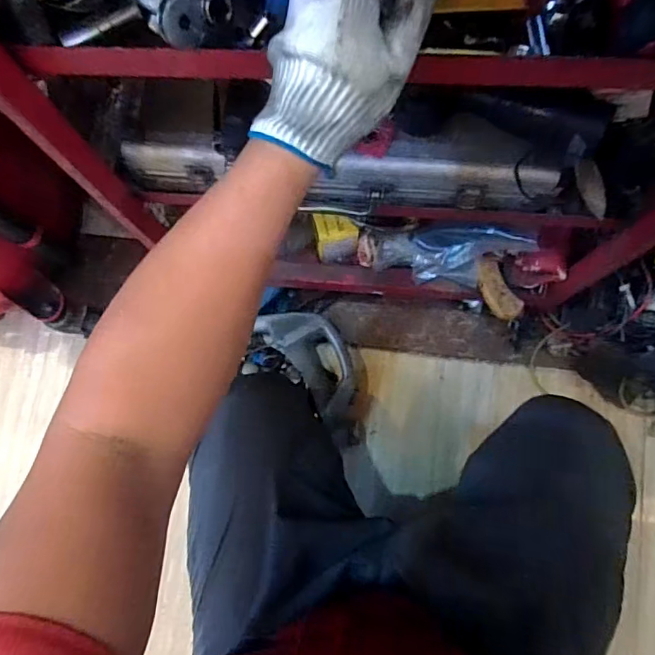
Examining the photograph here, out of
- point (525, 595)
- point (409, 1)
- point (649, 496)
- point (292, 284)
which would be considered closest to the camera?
point (409, 1)

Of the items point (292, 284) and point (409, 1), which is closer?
point (409, 1)

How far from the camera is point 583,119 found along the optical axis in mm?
476

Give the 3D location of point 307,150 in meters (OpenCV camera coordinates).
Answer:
(-0.014, -0.107, 0.314)

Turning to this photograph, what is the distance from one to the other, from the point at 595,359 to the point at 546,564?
0.45 m

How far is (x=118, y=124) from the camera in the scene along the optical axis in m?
0.54

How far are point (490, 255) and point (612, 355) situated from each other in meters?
0.28

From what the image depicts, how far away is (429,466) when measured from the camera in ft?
2.89

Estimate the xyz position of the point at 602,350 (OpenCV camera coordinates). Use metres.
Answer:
(0.444, 0.039, 0.855)

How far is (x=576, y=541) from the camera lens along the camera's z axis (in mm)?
530

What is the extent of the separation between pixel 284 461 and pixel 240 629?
0.17 meters

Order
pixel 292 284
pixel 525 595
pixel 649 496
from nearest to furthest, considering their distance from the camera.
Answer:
pixel 525 595 → pixel 292 284 → pixel 649 496

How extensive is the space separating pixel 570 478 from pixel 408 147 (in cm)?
38.6

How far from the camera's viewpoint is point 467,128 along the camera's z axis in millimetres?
516

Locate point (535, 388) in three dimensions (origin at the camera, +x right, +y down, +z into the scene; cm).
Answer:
(34.9, 10.4, 87.9)

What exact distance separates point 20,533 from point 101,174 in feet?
1.29

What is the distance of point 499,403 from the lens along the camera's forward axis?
2.924 feet

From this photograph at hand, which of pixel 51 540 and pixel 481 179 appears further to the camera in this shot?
pixel 481 179

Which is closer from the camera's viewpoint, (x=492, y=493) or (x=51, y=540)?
(x=51, y=540)

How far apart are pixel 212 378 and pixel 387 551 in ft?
1.04

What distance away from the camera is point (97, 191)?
0.52 meters

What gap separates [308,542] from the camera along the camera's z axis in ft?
1.71

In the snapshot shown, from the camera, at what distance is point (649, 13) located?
35.2 centimetres
